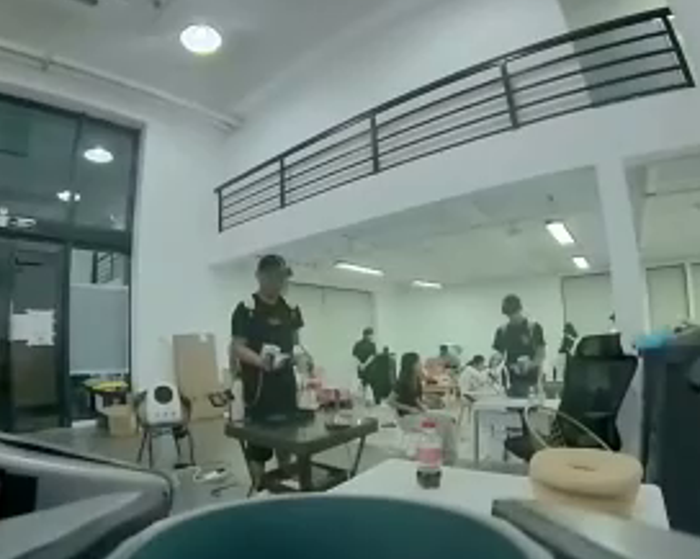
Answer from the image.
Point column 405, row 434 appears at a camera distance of 3859 mm.
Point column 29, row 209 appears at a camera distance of 4195 mm.
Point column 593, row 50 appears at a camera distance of 2879 mm.
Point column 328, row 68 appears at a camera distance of 5047 mm.
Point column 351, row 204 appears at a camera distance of 4273 mm.
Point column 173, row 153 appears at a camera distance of 5767 mm.
